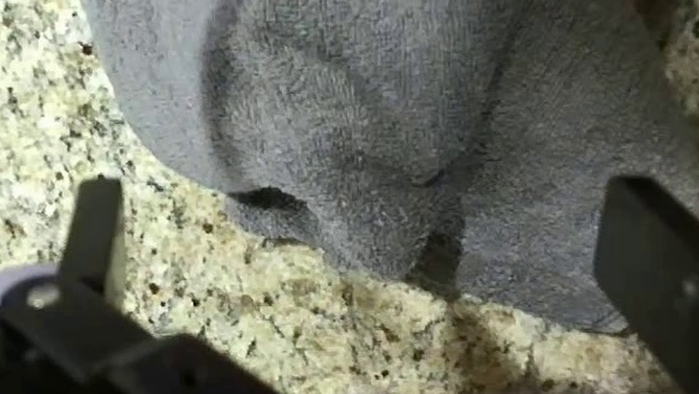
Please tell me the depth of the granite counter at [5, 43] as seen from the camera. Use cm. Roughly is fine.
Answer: 38 cm
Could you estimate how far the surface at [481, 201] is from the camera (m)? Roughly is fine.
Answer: 0.37 m
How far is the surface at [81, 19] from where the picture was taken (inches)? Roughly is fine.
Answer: 15 in
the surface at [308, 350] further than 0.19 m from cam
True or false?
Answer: true
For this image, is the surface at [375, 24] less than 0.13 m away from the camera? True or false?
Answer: false
